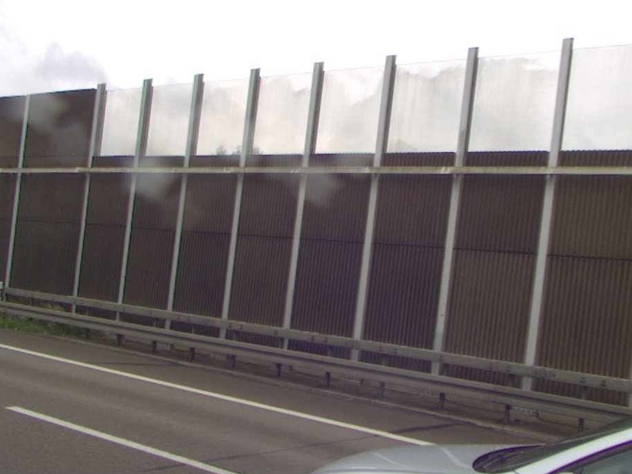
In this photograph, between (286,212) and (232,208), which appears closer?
(286,212)

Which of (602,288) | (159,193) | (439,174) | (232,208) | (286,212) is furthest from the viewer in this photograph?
(159,193)

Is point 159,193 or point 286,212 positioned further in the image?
point 159,193

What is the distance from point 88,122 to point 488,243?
1335cm

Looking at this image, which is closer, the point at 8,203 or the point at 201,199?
the point at 201,199

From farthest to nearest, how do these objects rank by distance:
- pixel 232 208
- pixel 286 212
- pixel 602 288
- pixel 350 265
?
pixel 232 208, pixel 286 212, pixel 350 265, pixel 602 288

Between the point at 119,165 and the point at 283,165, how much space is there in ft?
19.8

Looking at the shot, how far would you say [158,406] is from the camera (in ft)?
30.9

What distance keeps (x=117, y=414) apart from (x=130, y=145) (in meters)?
13.8

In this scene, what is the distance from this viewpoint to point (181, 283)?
1862 centimetres

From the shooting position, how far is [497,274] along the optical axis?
13.8m

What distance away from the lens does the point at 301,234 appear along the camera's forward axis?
1674cm

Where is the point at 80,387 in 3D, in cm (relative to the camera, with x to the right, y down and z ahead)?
(-354, 218, 1031)

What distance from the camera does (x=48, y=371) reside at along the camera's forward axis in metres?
11.7

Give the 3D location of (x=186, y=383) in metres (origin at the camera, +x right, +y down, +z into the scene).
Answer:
(-2.36, 2.58, 12.47)

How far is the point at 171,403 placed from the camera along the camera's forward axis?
32.5ft

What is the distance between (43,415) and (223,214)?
10.7m

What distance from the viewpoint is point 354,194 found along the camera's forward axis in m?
16.0

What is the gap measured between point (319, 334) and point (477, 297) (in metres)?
3.84

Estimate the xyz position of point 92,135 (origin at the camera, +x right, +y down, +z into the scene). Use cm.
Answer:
(-675, -291, 2161)

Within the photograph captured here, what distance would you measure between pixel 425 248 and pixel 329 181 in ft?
9.77

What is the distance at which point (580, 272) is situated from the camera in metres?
13.0

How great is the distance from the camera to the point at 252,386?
43.8ft
